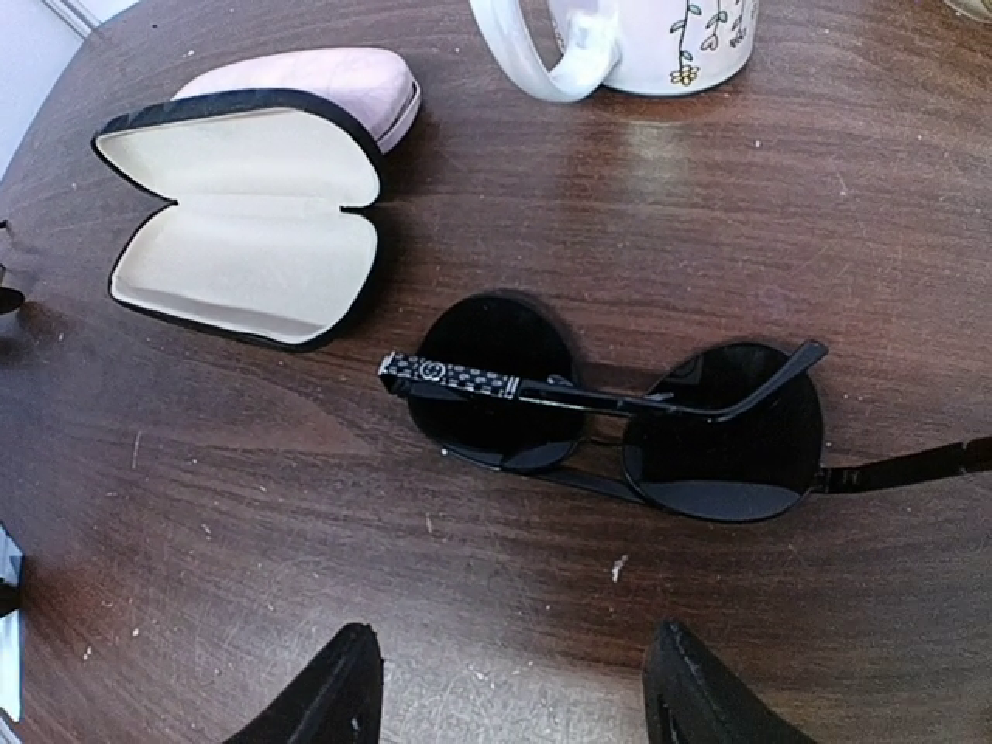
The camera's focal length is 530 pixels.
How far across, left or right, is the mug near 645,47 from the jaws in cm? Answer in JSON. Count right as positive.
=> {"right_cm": 4.8}
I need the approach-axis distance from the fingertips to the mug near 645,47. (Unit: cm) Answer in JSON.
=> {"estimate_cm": 12.9}
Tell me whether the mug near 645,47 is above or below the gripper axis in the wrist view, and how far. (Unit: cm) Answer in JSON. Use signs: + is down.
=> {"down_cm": -12.8}
